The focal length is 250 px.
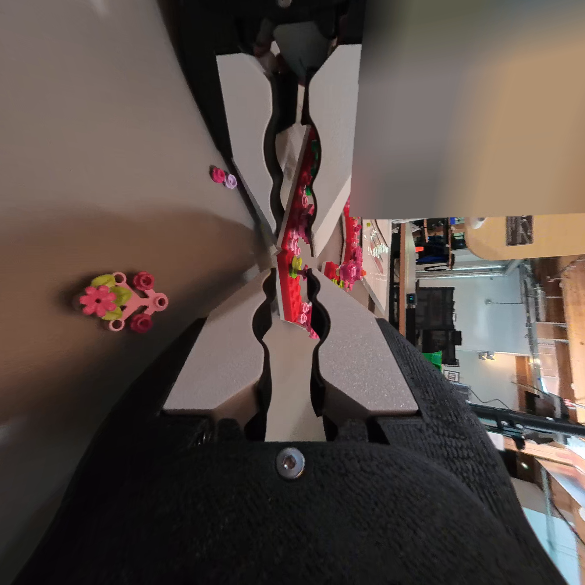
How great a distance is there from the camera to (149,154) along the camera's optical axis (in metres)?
0.10

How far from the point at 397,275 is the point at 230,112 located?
1982 mm

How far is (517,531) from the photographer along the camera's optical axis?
0.04 metres

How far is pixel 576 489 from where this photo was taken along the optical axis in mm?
3571

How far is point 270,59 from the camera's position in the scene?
0.12 metres

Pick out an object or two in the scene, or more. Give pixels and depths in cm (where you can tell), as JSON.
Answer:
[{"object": "grey table", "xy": [79, 126], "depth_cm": 8.3}, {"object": "printed sheet", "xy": [376, 250]}]

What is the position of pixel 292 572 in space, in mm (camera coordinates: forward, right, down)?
(38, 0, 43)

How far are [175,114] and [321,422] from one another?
0.857ft

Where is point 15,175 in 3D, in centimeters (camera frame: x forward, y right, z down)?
(7.0, -7.9, -3.3)

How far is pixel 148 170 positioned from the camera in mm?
103

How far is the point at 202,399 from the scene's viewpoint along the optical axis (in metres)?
0.07

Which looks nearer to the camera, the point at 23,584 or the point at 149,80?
the point at 23,584

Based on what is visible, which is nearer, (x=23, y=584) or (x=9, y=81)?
(x=23, y=584)

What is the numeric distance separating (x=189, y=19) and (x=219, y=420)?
6.03 inches

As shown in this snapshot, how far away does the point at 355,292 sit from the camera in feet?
1.14

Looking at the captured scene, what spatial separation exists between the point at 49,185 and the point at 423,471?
0.413ft

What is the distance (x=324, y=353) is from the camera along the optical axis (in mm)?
80

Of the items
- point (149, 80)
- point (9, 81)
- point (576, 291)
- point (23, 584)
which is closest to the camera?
point (23, 584)
